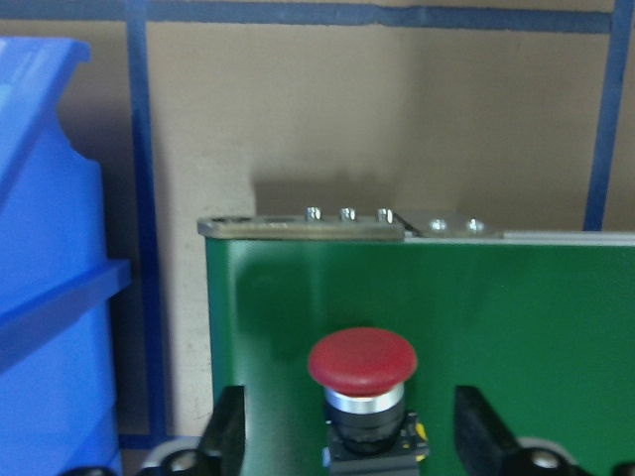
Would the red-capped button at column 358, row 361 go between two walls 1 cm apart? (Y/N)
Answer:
N
